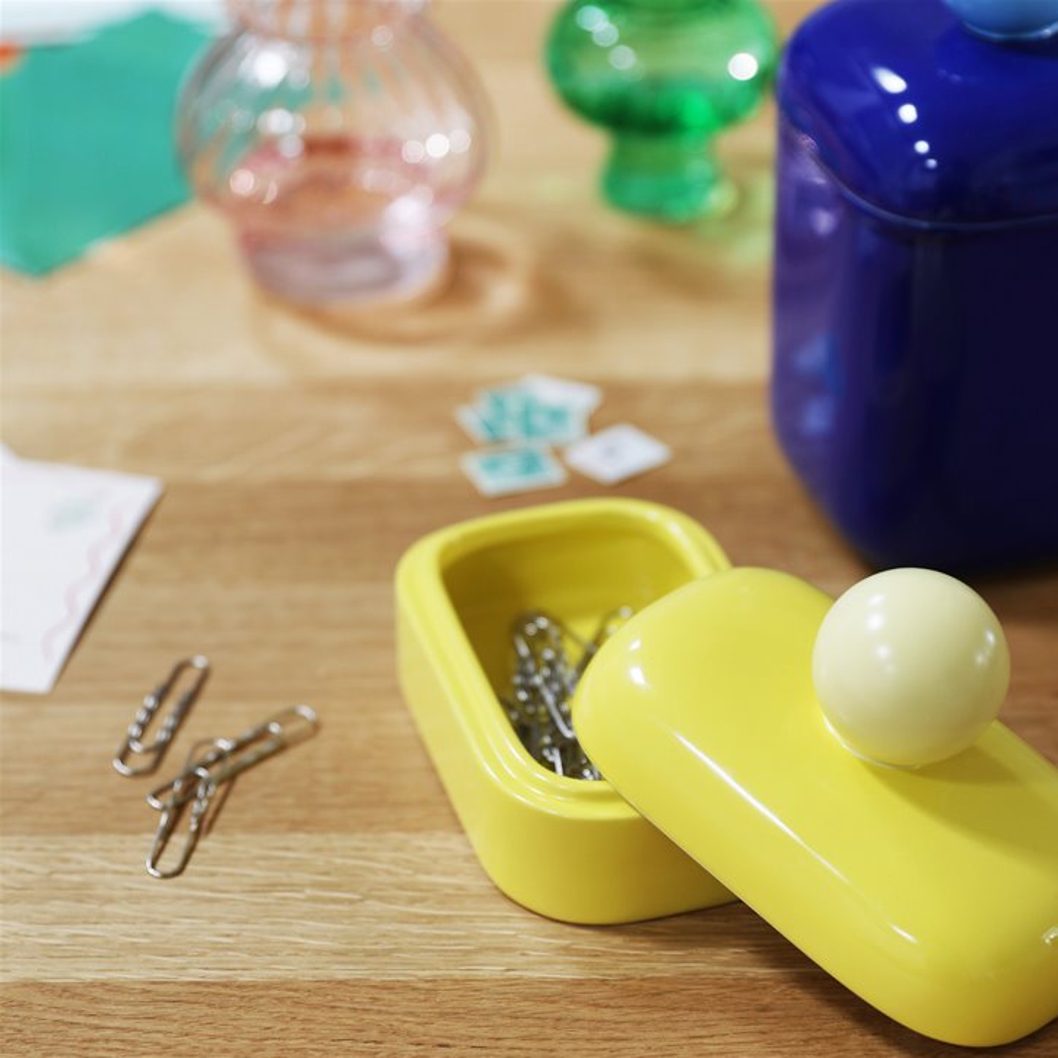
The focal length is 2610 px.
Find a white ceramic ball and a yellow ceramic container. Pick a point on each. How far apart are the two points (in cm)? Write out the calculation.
White ceramic ball: pixel (909, 667), depth ≈ 41.0 cm
Yellow ceramic container: pixel (850, 826), depth ≈ 41.9 cm
Offset across the image ≈ 2.7 cm
Depth offset = 41.9 - 41.0 = 0.9 cm
Distance = √(offset across the image² + depth offset²) = √(2.7² + 0.9²) = 2.8 cm
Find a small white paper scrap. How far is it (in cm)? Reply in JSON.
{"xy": [616, 454], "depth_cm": 57.8}
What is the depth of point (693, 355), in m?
0.618
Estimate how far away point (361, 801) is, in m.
0.483
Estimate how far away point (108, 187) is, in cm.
69.0
